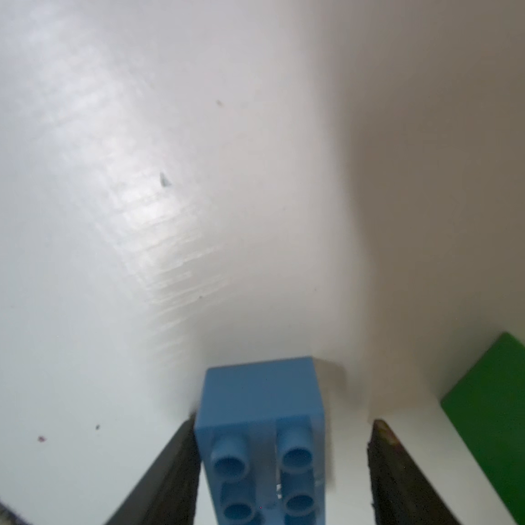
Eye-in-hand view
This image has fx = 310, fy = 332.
From the end effector fingertips to the blue brick located at (262, 392) it is 2.7 cm.
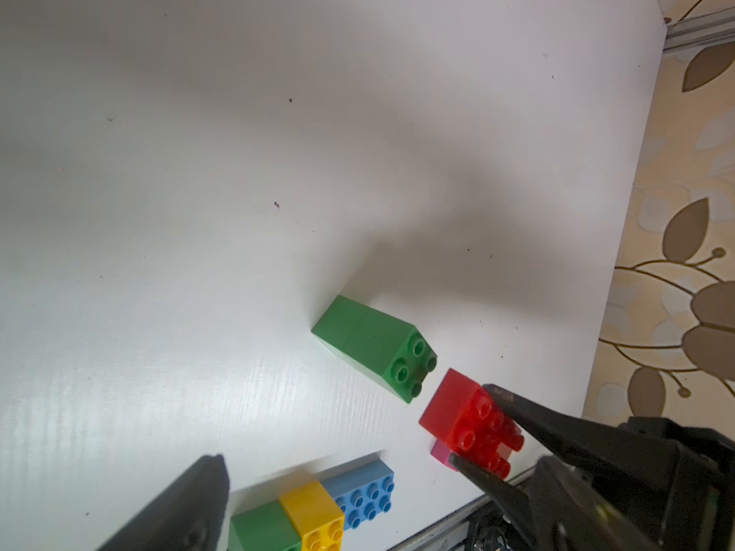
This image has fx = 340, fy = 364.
From the end effector fingertips to the red brick located at (467, 426) it is 9.8 cm.
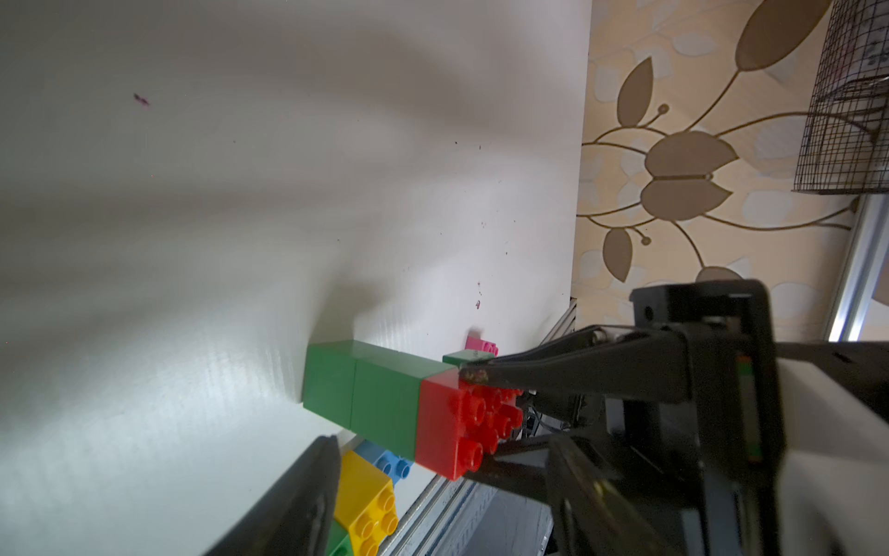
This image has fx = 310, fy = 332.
From the end effector fingertips to the red brick located at (445, 423) it is 3.1 cm.
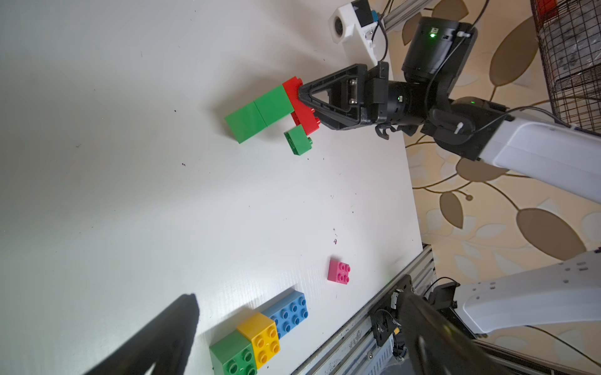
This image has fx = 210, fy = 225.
From the end effector fingertips to the small green brick located at (298, 140) it is 20.1 cm.
